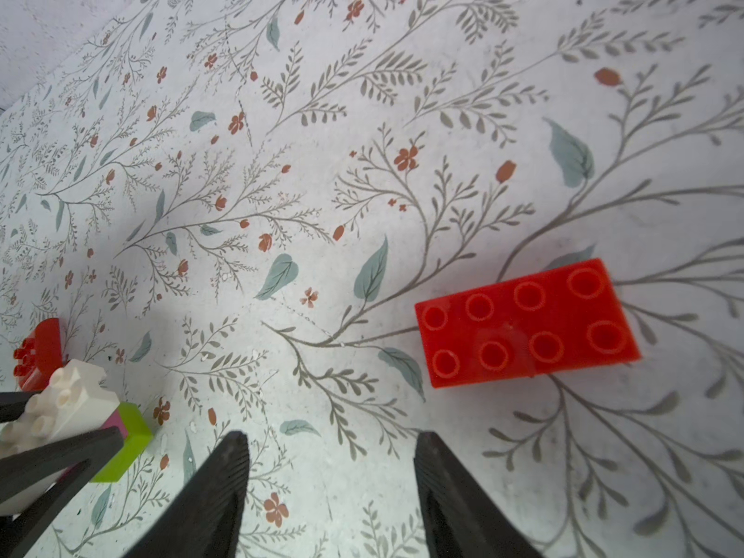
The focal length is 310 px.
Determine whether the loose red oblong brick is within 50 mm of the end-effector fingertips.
No
